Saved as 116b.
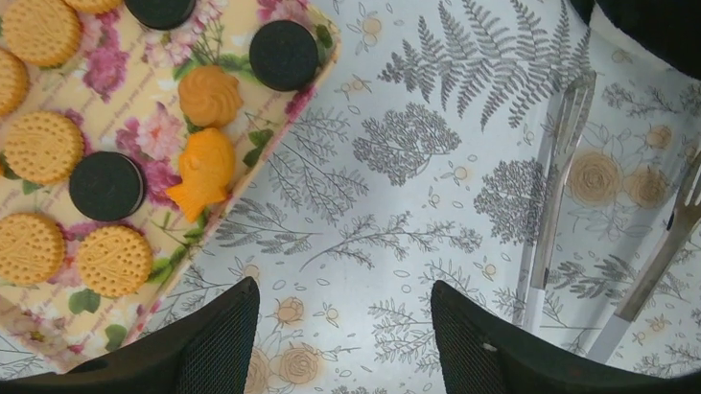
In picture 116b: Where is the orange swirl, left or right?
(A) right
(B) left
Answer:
B
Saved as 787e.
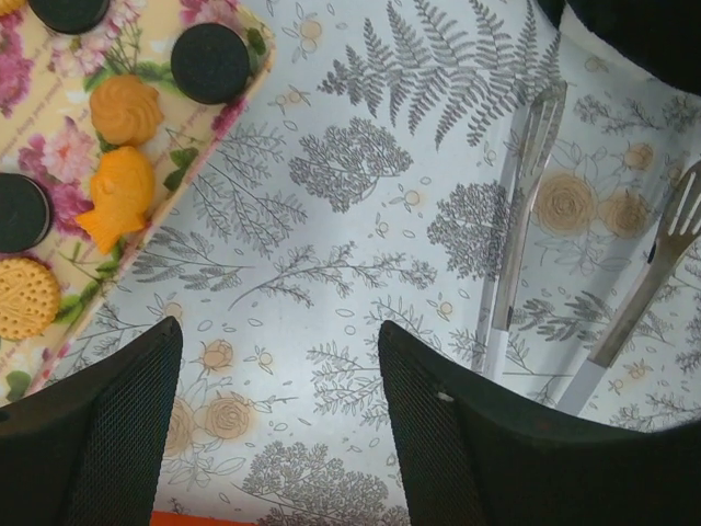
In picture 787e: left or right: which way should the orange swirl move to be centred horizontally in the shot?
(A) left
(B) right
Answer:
B
